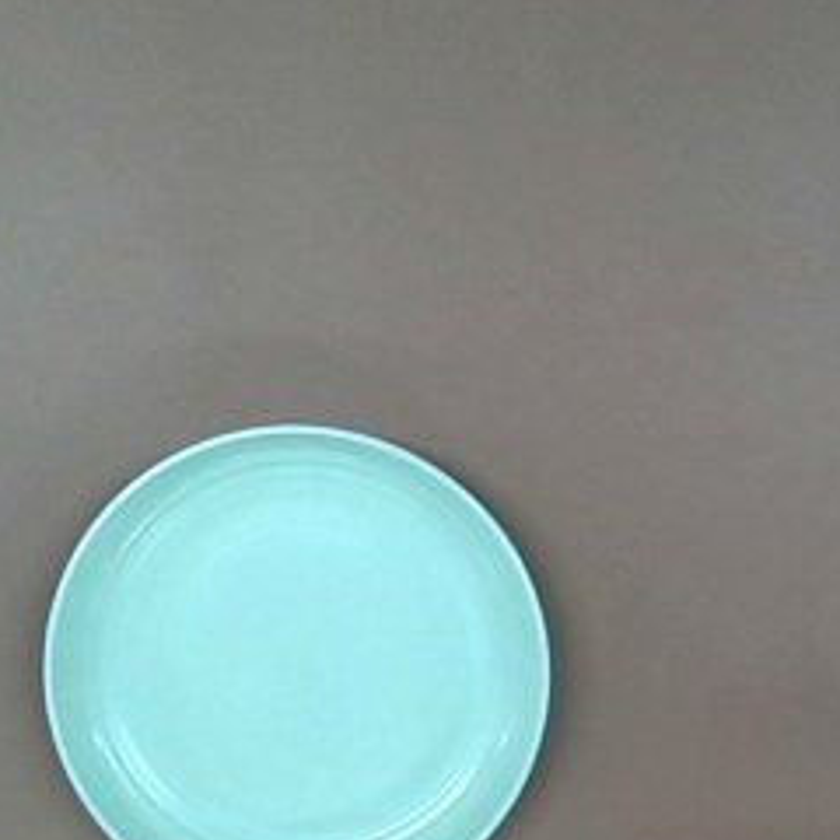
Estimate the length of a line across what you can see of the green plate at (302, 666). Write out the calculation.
Physical span ≈ 20.0 cm
Opposite edges: (43, 672), (551, 672)
Span in the image = 551 - 43 = 508 px
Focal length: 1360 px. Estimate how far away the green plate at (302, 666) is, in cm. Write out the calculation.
Distance from the camera = focal length × physical span / span in the image = 1360 × 20.0 / 508 = 53.5 cm
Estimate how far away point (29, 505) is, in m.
0.545
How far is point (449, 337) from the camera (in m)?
0.542
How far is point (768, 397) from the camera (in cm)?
55.1
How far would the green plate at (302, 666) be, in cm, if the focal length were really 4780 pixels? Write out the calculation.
Distance from the camera = focal length × physical span / span in the image = 4780 × 20.0 / 508 = 188.2 cm
